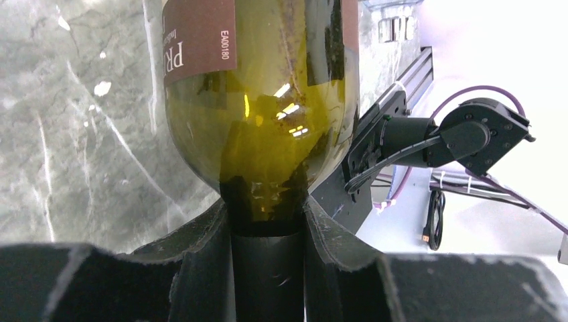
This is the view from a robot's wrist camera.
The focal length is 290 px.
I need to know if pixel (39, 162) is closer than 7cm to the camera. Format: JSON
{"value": false}
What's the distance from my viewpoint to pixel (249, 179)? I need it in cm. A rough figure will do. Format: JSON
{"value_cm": 9}
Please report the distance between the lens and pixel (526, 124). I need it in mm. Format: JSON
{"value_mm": 301}
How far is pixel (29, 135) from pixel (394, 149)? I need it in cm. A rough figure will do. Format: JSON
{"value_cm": 34}
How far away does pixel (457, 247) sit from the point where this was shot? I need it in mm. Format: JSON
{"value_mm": 898}
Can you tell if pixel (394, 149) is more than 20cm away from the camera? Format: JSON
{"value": true}
